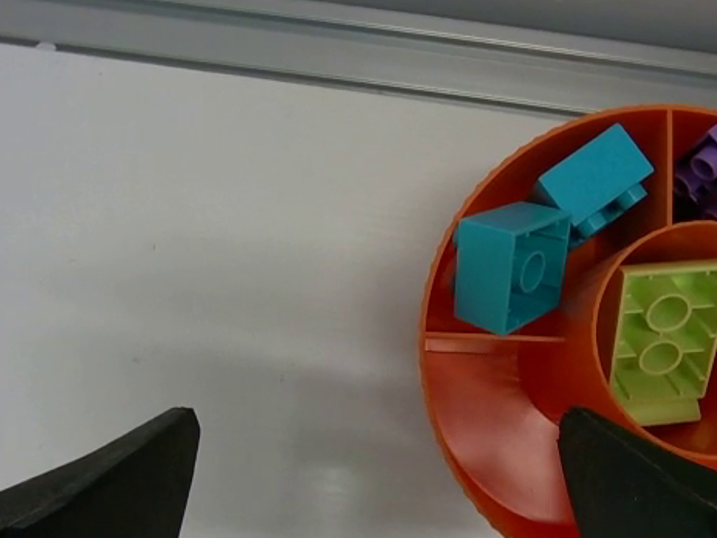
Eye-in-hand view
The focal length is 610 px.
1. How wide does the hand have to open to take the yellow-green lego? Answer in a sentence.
Measured across, the yellow-green lego comes to 3.0 cm.
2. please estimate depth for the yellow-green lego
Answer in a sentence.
The z-distance from the camera to the yellow-green lego is 17.9 cm.
